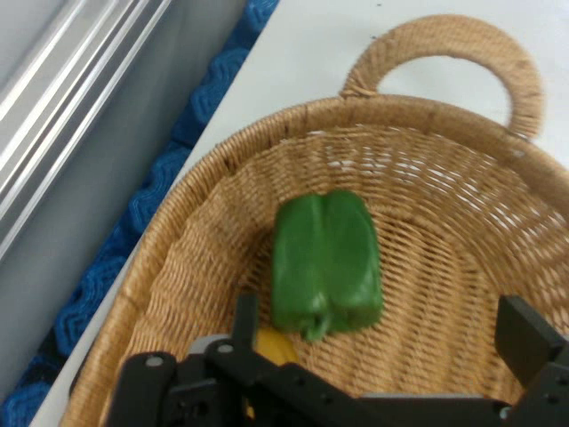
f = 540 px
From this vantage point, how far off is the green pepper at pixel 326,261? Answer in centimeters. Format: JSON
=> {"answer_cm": 29.0}
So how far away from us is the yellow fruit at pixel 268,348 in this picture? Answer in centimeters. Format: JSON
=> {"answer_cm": 29.0}
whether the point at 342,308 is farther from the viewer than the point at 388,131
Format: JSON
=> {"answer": false}
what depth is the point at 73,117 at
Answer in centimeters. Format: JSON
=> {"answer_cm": 50.1}
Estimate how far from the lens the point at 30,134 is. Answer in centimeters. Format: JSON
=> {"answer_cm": 45.6}
